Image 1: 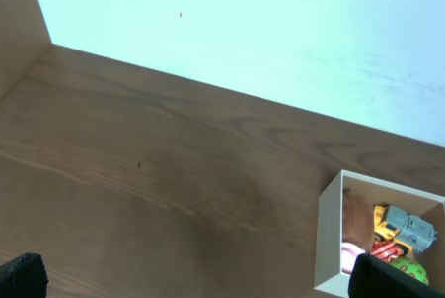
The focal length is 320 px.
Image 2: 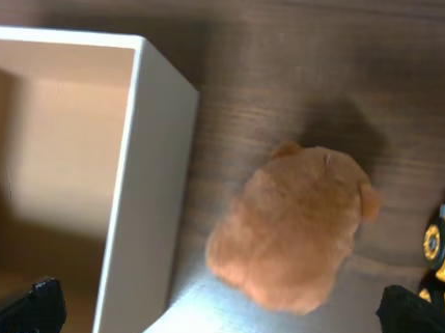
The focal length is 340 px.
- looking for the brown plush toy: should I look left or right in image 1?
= right
